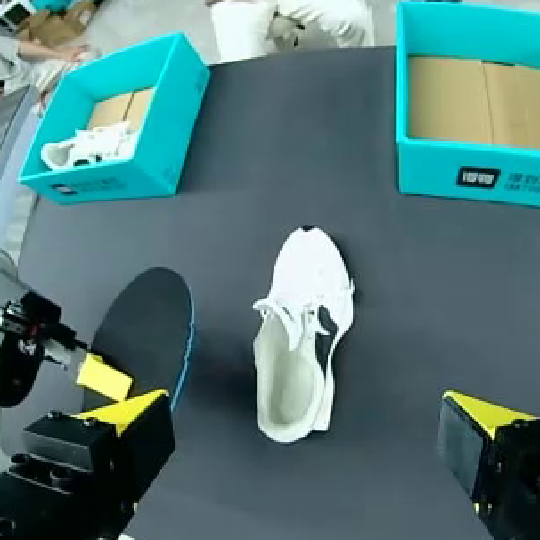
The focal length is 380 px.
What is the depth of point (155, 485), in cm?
52.1
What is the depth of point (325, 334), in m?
0.471
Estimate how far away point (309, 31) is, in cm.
164.4
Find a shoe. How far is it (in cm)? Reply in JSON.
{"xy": [298, 332], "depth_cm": 40.4}
